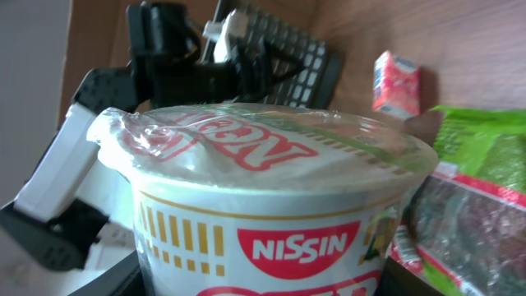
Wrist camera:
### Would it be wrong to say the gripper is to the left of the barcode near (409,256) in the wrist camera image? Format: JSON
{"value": "no"}

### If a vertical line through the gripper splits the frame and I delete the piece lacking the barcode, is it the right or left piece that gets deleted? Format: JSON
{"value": "left"}

